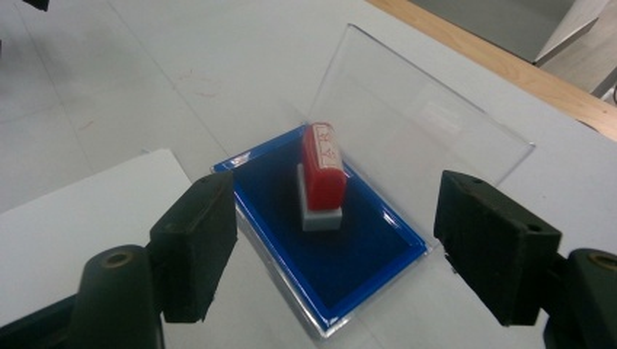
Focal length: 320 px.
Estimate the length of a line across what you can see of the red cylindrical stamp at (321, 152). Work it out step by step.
Actual span ~ 5.0 cm
Edges: (318, 122), (328, 209)
Apparent span = sqrt((328 - 318)**2 + (209 - 122)**2) = 88 px
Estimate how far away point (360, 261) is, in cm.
19.0
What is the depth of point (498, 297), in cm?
7.4
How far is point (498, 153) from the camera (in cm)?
17.6
